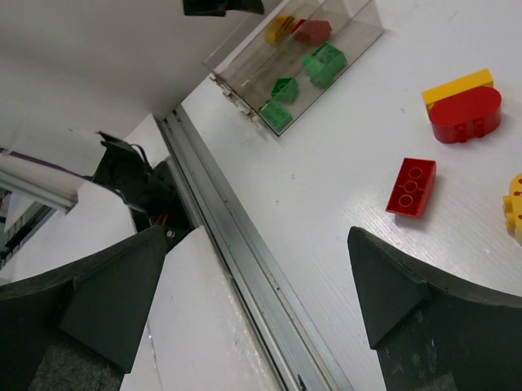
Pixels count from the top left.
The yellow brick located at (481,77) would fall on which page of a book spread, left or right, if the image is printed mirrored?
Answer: left
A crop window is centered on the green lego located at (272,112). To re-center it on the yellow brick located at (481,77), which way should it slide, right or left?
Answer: right
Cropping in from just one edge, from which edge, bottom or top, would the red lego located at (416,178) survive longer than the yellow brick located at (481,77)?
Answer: top
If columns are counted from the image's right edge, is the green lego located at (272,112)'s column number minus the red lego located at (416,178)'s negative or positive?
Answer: positive
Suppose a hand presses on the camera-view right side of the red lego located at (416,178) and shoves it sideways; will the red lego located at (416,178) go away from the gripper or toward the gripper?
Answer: toward the gripper
